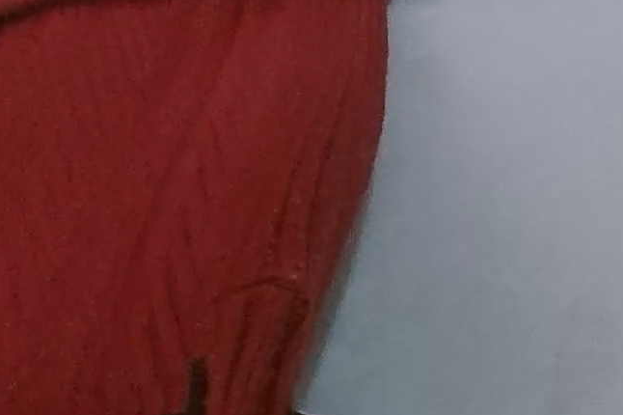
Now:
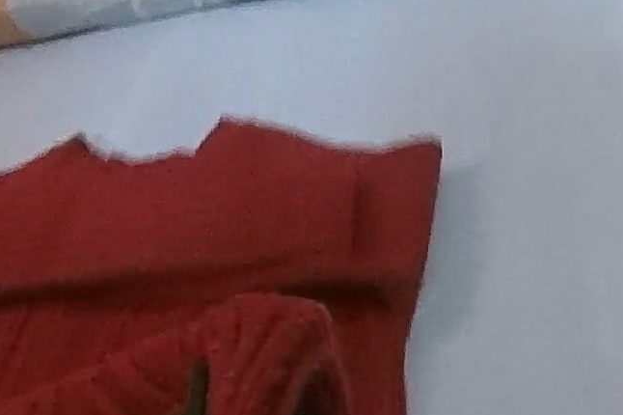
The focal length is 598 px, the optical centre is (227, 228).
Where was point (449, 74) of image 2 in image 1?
out of view
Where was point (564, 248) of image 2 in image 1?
[558, 11]
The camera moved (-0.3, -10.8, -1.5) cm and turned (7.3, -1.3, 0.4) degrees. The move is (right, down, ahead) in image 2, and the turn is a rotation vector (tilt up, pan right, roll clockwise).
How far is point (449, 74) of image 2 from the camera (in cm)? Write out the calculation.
Same point in image 1: out of view, so can't triangulate
Estimated depth: about 51.7 cm
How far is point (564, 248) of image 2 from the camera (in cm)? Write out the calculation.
Same point in image 1: (558, 11)
Lens distortion: too large to triangulate
Estimated depth: about 33.7 cm
